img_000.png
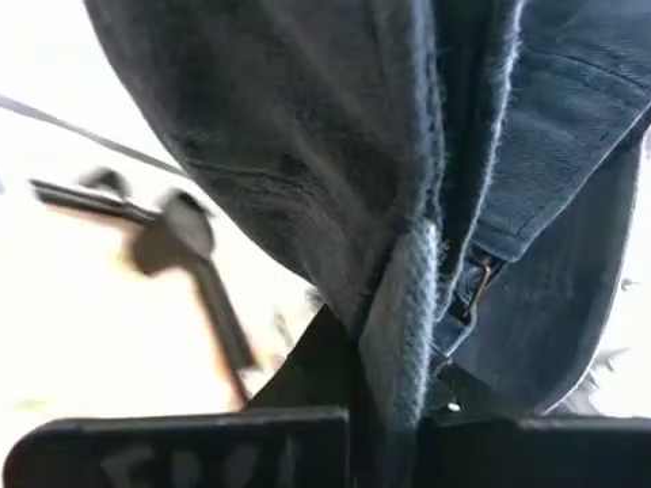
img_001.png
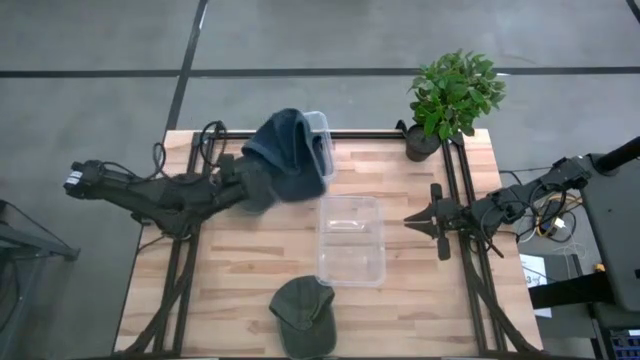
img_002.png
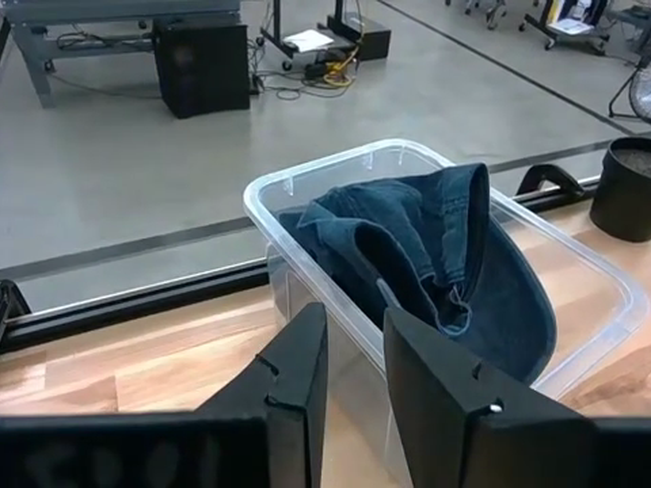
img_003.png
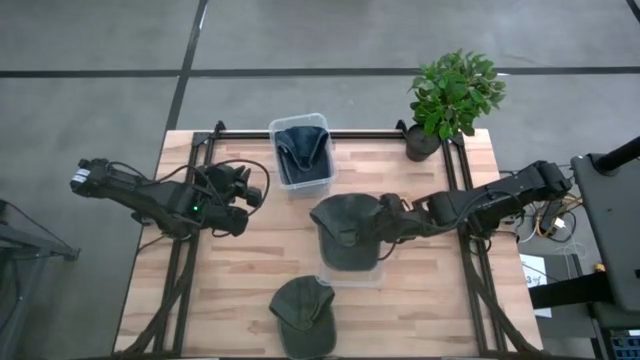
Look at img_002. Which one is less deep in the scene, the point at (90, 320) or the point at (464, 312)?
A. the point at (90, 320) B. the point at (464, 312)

B

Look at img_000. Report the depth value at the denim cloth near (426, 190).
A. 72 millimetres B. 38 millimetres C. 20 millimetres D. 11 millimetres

A

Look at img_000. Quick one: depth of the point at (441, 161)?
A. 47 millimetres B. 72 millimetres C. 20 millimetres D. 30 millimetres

B

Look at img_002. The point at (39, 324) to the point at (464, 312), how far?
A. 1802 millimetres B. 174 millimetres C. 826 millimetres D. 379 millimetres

D

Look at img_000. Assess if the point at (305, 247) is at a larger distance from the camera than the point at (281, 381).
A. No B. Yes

B

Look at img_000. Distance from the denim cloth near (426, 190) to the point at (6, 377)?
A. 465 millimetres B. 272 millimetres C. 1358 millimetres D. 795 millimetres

A

